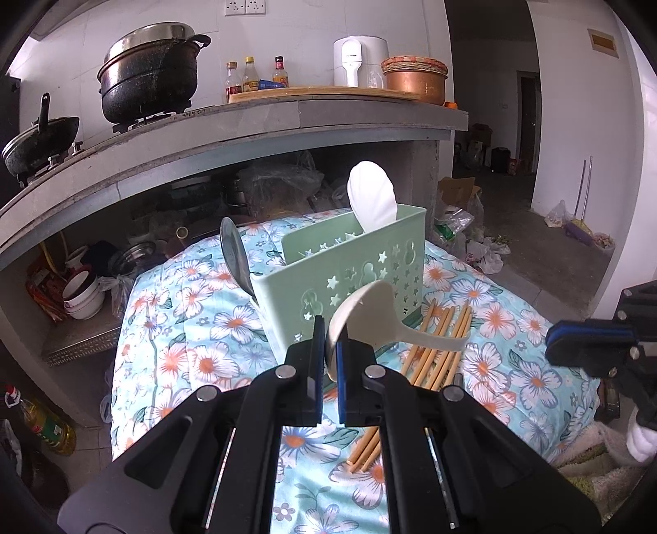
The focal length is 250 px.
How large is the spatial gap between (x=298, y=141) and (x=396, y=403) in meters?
0.519

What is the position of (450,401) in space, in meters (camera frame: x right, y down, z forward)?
(0.036, 0.042, 0.061)

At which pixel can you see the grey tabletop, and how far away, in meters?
(263, 123), 0.395 meters

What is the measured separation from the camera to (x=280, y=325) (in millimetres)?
174

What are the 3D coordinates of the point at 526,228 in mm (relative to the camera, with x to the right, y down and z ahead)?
(1686, -279, 1674)

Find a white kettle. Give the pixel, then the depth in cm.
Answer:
(359, 60), 66.4 cm

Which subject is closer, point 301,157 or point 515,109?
point 301,157

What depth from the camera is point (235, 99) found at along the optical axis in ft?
1.193

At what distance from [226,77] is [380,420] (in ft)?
3.454

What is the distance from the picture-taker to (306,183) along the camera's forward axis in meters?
0.624

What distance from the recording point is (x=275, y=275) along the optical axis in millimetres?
161

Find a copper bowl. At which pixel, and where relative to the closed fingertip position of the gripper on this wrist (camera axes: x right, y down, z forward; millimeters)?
[415,80], offset (244, -550, 425)

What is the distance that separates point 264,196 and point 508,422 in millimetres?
698

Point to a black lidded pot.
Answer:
(150, 70)

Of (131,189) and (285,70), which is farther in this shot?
(285,70)

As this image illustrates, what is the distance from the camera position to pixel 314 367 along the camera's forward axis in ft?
0.270

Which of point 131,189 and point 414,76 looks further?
point 414,76

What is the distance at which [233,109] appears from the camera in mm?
356

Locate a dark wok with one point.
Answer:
(39,142)

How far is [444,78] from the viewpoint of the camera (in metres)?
0.564

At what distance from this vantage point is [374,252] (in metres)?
0.211

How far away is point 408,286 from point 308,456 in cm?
19.6
